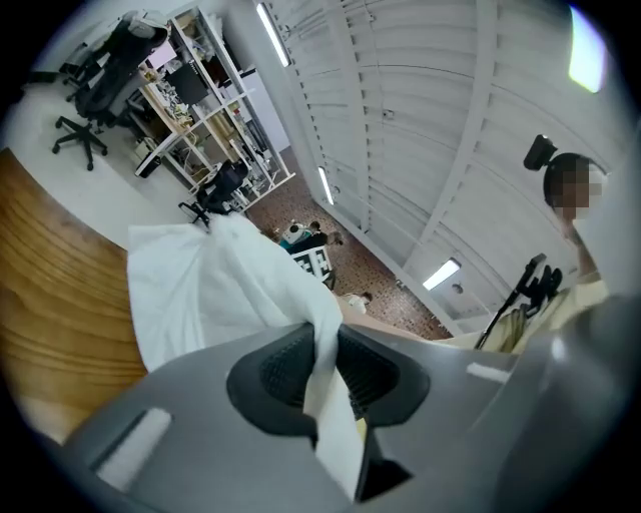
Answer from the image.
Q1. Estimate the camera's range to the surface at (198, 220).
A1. 72.7 inches or so.

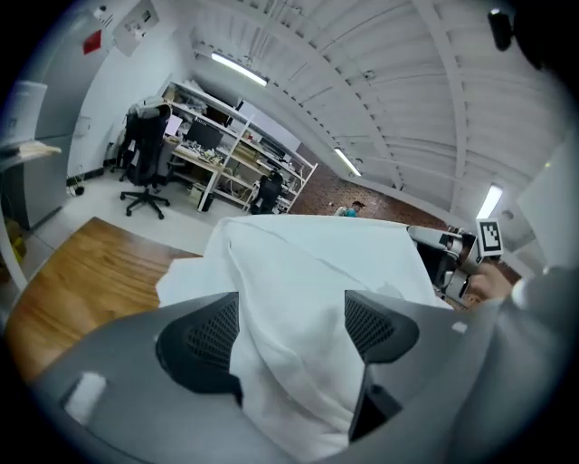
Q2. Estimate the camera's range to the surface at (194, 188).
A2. 77.7 inches or so.

